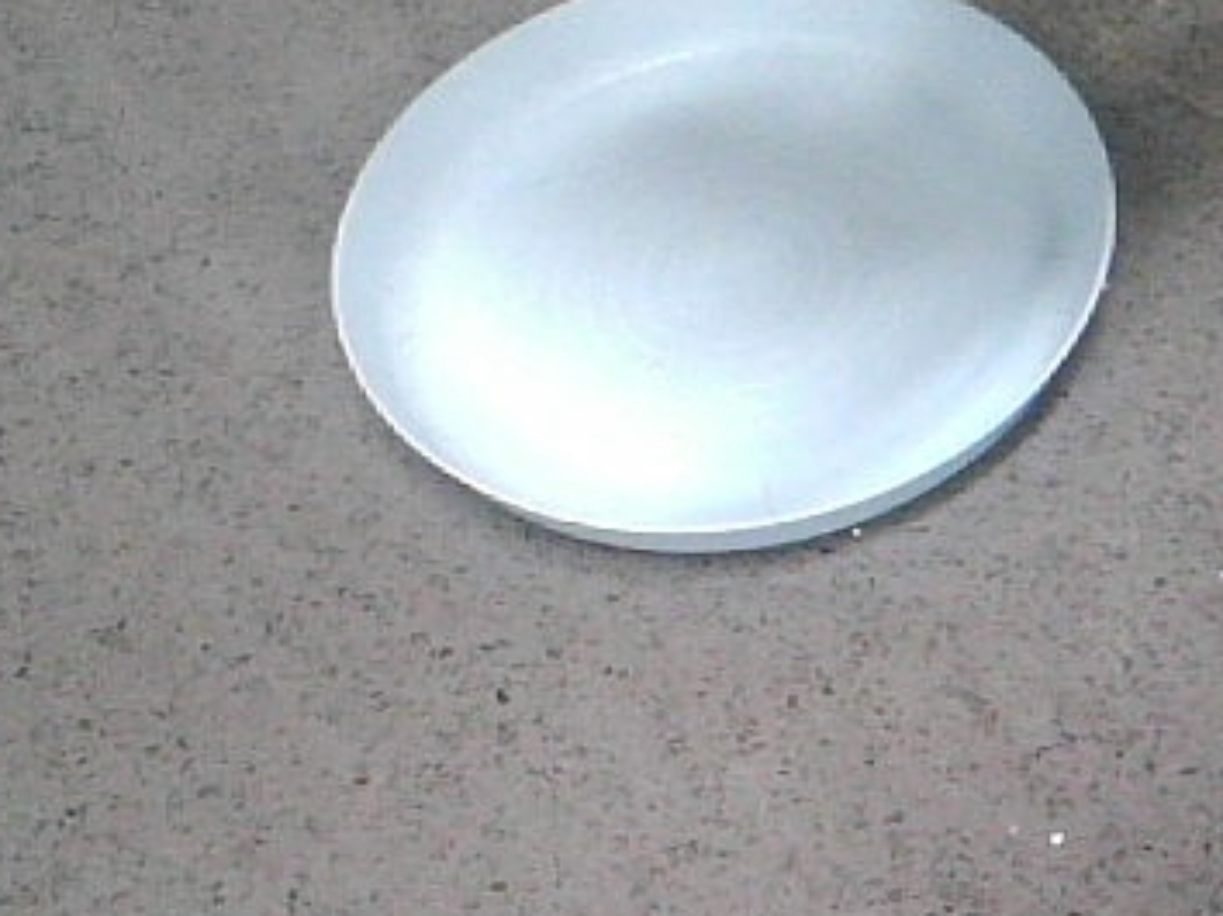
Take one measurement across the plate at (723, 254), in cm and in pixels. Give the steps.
True span ~ 18.1 cm
Opposite edges: (336, 257), (1107, 257)
Apparent span = 1107 - 336 = 771 px
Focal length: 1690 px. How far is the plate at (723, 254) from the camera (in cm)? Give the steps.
Depth = focal length * true span / apparent span = 1690 * 18.1 / 771 = 39.7 cm
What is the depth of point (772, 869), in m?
0.33
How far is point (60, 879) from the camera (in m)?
0.34
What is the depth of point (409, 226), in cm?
41.6
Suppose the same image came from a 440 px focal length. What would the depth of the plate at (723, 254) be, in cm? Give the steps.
Depth = focal length * true span / apparent span = 440 * 18.1 / 771 = 10.3 cm
